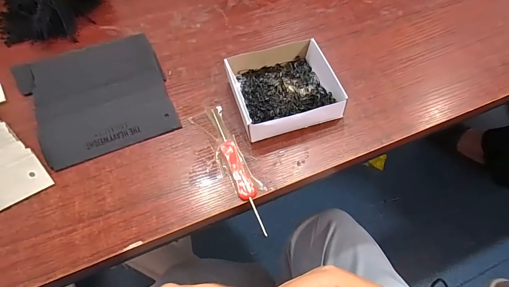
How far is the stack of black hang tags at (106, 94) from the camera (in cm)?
32.6
